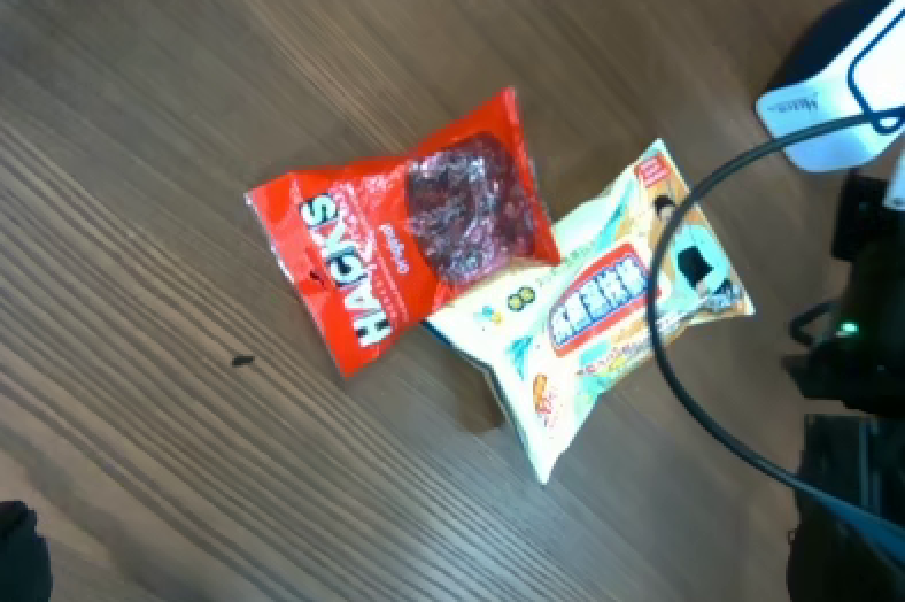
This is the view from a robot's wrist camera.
Operator: From the camera's view, to catch the yellow wipes pack before it topples sideways into the red foil packet at (396, 228), put the support on its right or left side?
Robot: left
Operator: Suppose the wrist-camera picture is spun 180 degrees. Of the yellow wipes pack or the red foil packet at (396, 228), which ends up closer to the image's top?
Robot: the yellow wipes pack
Operator: If the yellow wipes pack and the red foil packet at (396, 228) traded places, would the red foil packet at (396, 228) end up to the right or left of the yellow wipes pack?
Robot: right
Operator: Would a line sliding down from the top of the photo reach the yellow wipes pack before the red foil packet at (396, 228)?
Robot: no
